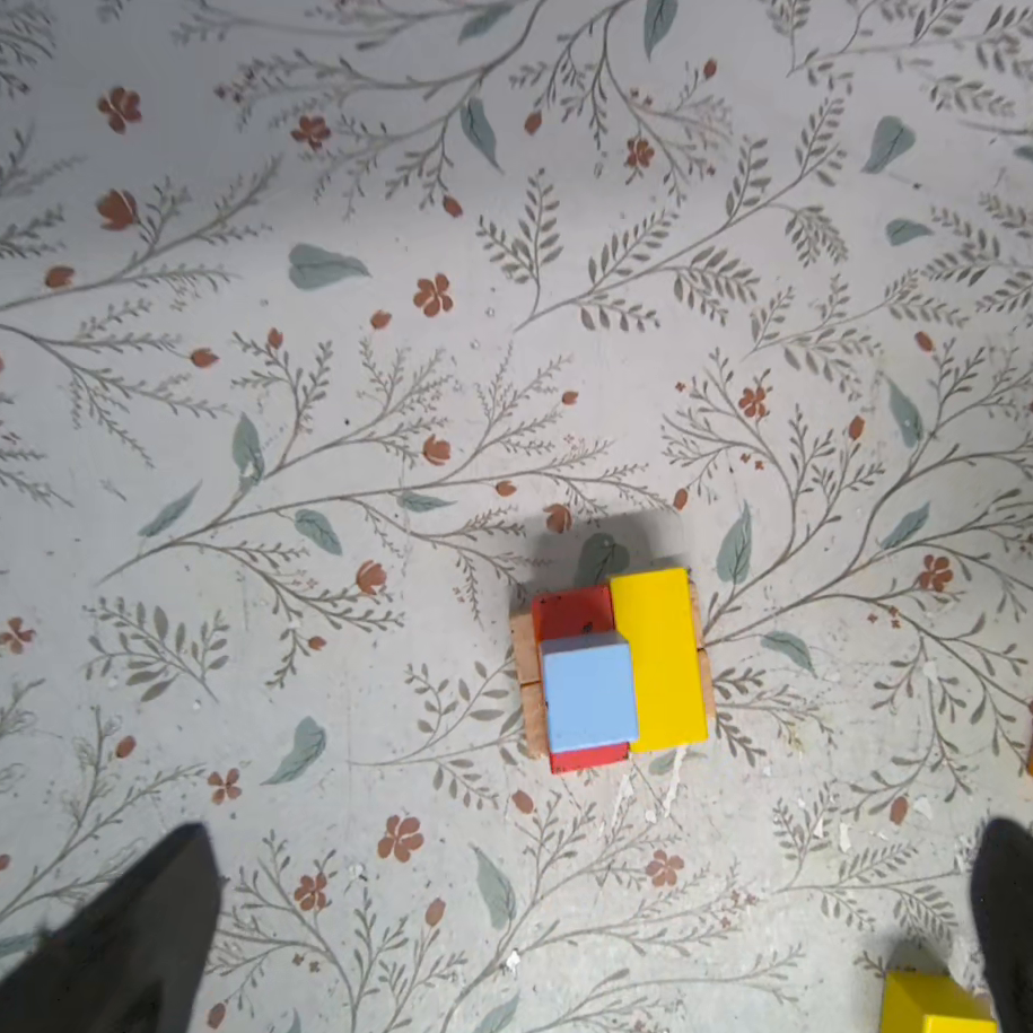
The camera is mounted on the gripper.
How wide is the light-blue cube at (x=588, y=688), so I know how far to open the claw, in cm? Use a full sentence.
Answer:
Edge to edge, the light-blue cube at (x=588, y=688) spans 3.0 cm.
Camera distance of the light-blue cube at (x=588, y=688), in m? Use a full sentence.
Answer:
The light-blue cube at (x=588, y=688) has a depth from the camera of 0.251 m.
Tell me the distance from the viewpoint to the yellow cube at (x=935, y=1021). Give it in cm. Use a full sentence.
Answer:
Along the camera's viewing axis, the yellow cube at (x=935, y=1021) is 28.4 cm out.
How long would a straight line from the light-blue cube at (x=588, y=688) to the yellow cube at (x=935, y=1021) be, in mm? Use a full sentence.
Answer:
A string stretched from the light-blue cube at (x=588, y=688) to the yellow cube at (x=935, y=1021) would measure 184 mm.
